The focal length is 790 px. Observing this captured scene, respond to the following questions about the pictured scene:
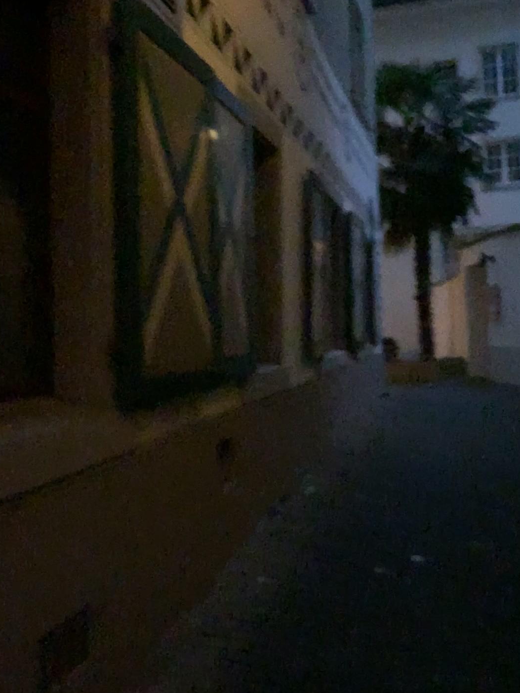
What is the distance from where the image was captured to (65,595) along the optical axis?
2465 mm

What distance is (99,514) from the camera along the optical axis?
271cm

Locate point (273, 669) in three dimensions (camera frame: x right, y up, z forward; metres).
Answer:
(0.05, -1.17, 2.94)

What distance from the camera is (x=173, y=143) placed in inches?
127

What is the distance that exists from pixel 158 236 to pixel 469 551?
243cm

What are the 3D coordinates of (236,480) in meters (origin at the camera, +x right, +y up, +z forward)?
(-0.13, -0.75, 4.46)

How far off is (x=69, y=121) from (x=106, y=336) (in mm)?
765

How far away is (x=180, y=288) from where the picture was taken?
330cm

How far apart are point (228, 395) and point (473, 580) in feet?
4.98

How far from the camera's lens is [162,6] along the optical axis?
3.17 m

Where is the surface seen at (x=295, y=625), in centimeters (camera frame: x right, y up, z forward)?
(15, -115, 332)

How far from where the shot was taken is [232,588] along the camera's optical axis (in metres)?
3.71

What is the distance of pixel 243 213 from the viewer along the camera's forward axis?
4341 mm

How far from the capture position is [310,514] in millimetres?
4930

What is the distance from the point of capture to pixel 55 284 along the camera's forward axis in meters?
2.78
